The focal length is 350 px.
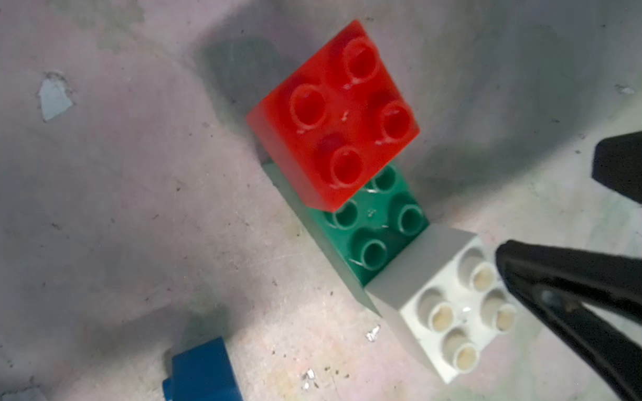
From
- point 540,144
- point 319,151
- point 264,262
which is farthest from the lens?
point 540,144

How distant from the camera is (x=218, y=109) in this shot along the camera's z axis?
112mm

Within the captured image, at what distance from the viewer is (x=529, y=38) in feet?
0.51

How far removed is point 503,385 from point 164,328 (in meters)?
0.15

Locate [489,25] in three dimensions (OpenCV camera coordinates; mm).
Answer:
(60, -60, 149)

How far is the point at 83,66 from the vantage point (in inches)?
3.74

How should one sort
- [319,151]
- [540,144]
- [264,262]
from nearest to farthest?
[319,151], [264,262], [540,144]

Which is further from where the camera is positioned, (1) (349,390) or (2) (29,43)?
(1) (349,390)

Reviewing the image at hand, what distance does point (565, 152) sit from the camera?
0.559 ft

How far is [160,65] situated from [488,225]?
0.14 meters

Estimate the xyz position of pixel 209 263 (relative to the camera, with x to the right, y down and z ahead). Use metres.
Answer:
(-0.039, 0.021, 0.114)

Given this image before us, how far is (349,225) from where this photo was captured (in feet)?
0.36

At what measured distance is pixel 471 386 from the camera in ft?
0.54

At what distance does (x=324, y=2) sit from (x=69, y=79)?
8.3 cm

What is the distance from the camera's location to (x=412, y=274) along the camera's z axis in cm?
10.8

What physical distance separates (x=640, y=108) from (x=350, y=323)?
0.516ft

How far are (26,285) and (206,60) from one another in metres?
0.09

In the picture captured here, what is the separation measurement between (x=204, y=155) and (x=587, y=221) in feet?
0.56

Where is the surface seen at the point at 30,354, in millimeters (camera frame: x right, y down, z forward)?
(-91, 45, 93)

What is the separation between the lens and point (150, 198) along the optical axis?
0.10 metres

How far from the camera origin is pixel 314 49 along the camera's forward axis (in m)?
0.12

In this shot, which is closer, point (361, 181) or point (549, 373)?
point (361, 181)
